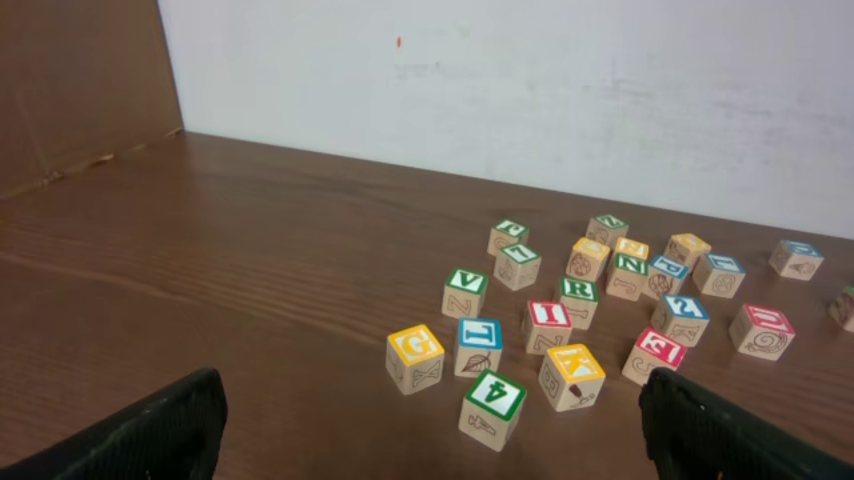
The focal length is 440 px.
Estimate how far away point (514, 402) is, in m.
0.260
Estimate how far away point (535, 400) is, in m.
0.298
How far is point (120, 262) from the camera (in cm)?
38.8
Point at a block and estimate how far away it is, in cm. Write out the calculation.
Position in the image: (494, 400)
Endpoints: (475, 438), (508, 378)
Size in the image = sqrt((508 - 475)^2 + (438 - 378)^2) = 68 px
Real size ≈ 4.1 cm
Depth = focal length * real size / size in the image = 440 * 4.1 / 68 = 26.5 cm
